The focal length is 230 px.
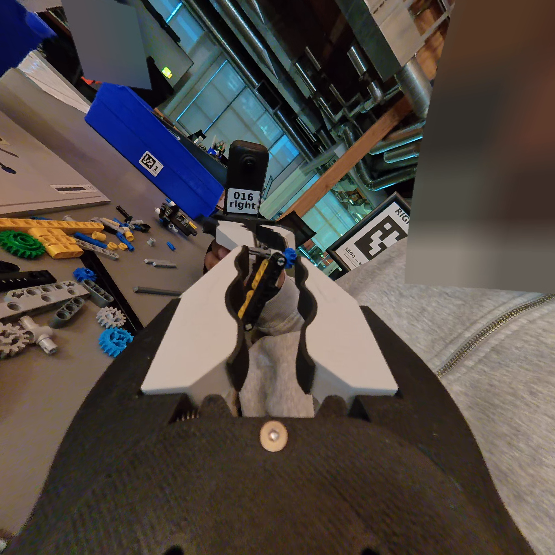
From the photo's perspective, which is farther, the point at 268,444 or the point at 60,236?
the point at 60,236

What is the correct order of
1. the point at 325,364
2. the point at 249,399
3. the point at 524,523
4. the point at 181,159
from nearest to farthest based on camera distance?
the point at 325,364, the point at 524,523, the point at 249,399, the point at 181,159

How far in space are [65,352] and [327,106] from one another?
4.877 meters

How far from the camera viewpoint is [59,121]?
35.4cm

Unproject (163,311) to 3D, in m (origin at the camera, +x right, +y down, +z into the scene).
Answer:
(-0.044, 0.013, 0.090)

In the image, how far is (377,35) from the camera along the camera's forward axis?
2.067 metres

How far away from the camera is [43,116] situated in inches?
12.76

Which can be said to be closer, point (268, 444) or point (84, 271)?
point (268, 444)

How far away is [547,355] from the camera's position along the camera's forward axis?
0.153m

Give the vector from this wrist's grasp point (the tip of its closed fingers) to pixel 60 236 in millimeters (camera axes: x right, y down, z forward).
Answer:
(-164, -16, 24)

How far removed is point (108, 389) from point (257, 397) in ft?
0.592

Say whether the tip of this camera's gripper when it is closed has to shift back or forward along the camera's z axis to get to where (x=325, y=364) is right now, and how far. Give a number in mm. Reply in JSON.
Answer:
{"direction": "back", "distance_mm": 83}

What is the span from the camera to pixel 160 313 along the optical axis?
8.9 cm

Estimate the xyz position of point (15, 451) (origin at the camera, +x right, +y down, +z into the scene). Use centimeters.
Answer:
(-10.1, 6.7, 9.0)

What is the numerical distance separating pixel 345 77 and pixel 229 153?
4360mm

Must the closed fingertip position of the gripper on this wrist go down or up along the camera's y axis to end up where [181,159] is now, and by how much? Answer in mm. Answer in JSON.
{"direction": "up", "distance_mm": 227}

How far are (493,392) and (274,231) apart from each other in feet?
0.636

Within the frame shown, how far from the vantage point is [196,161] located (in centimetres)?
47.9

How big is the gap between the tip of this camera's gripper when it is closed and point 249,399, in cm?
14.7

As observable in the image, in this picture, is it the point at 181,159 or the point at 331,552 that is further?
the point at 181,159

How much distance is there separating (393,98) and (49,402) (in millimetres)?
3917

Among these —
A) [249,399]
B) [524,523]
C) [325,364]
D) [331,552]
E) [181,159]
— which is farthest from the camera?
[181,159]

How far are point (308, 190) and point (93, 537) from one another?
310.3cm

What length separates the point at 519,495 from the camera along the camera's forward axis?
0.120m

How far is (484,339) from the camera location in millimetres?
184

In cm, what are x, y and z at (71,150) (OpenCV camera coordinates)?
(-27.7, -17.0, 31.3)

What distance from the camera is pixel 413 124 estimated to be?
2.378 m
